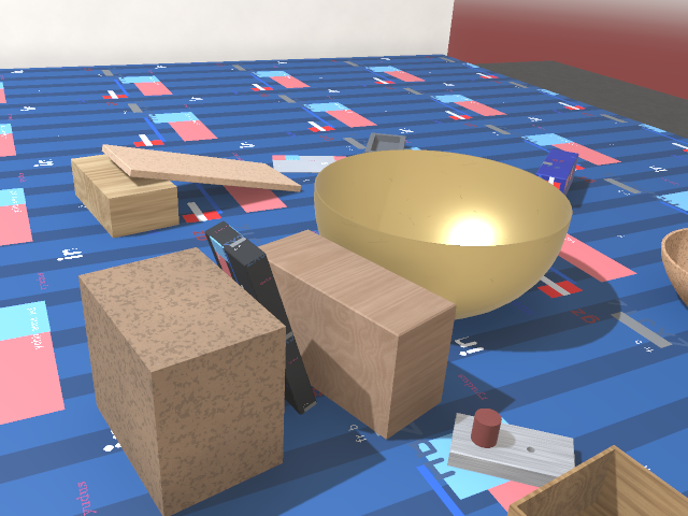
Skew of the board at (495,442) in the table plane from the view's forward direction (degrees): 77 degrees
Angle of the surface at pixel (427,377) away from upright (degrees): 0 degrees
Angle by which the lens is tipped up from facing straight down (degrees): 63 degrees
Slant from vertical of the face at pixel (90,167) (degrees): 90 degrees
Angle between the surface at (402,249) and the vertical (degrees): 2 degrees
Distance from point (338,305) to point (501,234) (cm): 23.1 cm
